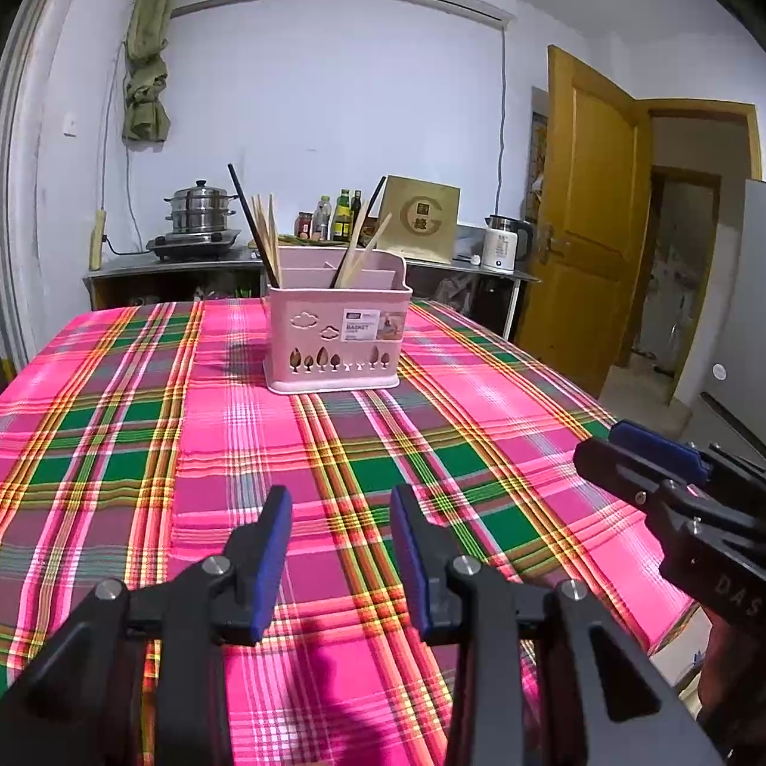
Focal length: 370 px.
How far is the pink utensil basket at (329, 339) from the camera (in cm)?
38.1
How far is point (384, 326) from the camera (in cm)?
37.0
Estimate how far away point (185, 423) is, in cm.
31.2
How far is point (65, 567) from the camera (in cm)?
16.5
